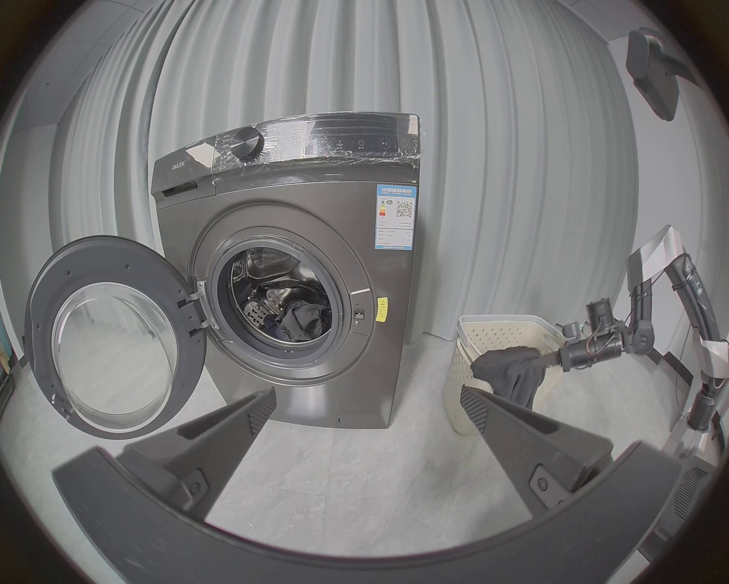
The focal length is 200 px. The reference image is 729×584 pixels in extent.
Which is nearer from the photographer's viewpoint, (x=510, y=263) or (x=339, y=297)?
(x=339, y=297)

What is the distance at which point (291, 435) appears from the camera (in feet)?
1.80

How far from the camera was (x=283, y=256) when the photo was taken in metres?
0.65

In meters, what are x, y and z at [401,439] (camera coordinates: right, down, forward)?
(0.122, 0.492, 0.553)

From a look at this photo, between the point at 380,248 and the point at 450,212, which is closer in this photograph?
the point at 380,248

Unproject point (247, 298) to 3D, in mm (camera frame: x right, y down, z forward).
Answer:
(-437, 27, 671)

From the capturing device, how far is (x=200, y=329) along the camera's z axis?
393mm

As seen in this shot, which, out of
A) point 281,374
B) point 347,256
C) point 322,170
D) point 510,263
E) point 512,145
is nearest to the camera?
point 322,170

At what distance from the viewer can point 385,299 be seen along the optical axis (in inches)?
14.95

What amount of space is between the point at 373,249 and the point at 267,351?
1.259ft

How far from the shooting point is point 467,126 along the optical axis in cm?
63.7

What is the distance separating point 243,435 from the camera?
0.213 ft

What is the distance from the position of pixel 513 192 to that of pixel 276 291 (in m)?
1.12

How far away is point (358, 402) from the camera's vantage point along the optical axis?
1.677 ft

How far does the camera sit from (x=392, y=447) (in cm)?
52.8

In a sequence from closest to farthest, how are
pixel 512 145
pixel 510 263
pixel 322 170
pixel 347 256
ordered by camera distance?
1. pixel 322 170
2. pixel 347 256
3. pixel 512 145
4. pixel 510 263

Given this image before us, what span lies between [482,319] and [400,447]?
0.51 meters

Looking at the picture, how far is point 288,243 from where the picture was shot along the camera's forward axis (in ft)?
1.14

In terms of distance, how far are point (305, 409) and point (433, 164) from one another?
992 mm

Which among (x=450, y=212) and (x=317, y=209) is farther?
(x=450, y=212)

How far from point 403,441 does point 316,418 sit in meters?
0.30

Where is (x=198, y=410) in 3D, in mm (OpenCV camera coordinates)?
(-660, 474, 563)

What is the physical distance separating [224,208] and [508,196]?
1.05 meters
